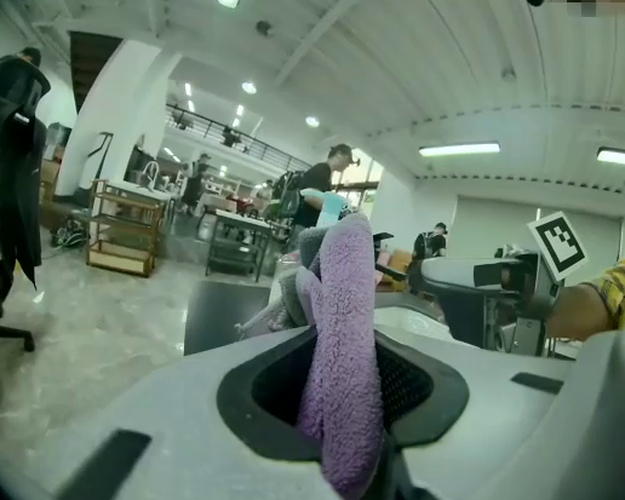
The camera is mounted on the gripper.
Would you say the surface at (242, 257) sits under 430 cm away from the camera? yes
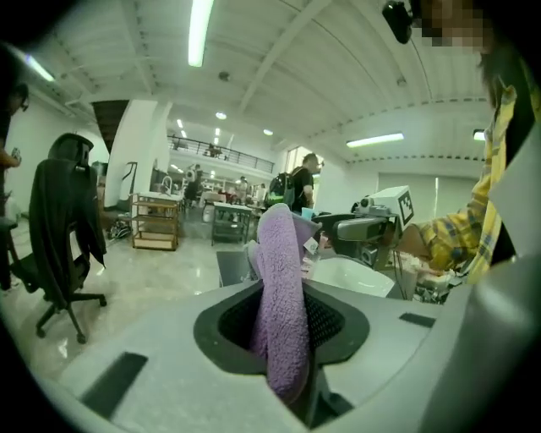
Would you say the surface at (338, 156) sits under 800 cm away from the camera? yes
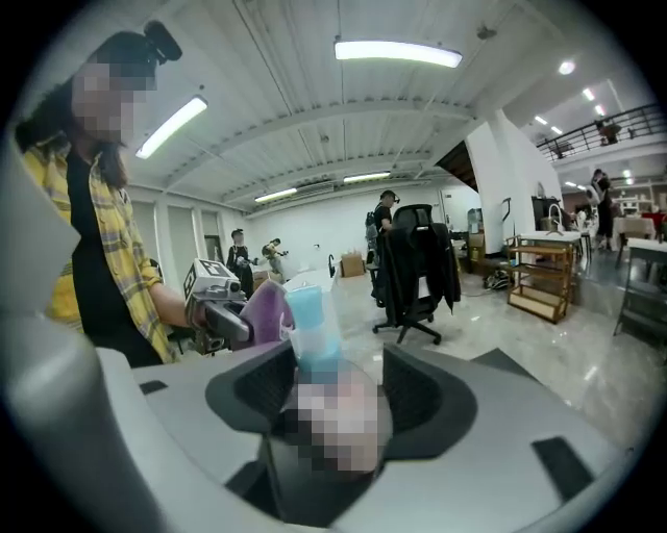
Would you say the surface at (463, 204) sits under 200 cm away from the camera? no
